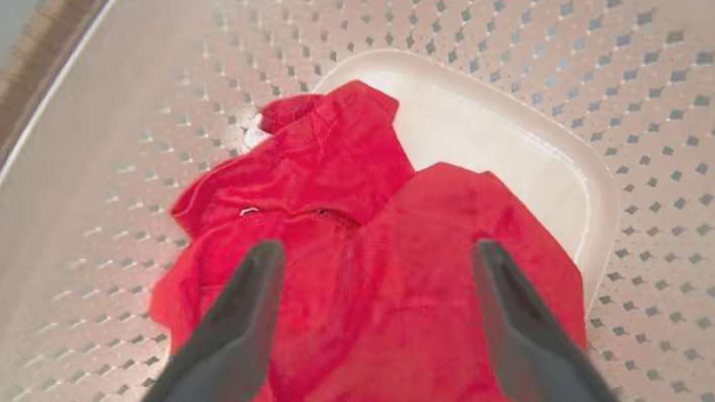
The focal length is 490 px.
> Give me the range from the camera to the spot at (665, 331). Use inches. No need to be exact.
7
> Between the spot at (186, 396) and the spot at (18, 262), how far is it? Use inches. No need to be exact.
5
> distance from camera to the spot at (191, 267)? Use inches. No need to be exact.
9
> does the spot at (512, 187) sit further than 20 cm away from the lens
Yes
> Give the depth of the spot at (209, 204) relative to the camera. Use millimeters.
244
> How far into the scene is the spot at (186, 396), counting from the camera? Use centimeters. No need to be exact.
7
